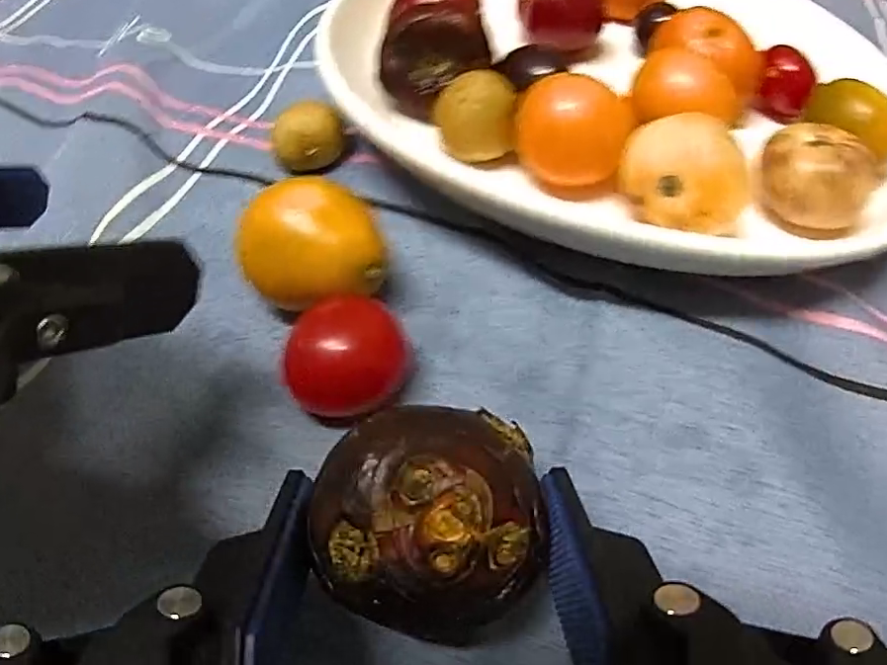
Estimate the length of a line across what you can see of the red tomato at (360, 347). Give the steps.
Physical size ≈ 3.0 cm
Edge pixels: (286, 385), (400, 328)
Apparent size = √((400 − 286)² + (385 − 328)²) = 127 px
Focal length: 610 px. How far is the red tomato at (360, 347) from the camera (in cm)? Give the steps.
Depth = focal length × physical size ÷ apparent size = 610 × 3.0 ÷ 127 = 14.4 cm
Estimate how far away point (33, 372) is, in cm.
16.0
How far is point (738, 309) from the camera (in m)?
0.16
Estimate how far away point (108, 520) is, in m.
0.13
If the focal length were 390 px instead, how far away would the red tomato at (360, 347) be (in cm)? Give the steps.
Depth = focal length × physical size ÷ apparent size = 390 × 3.0 ÷ 127 = 9.2 cm
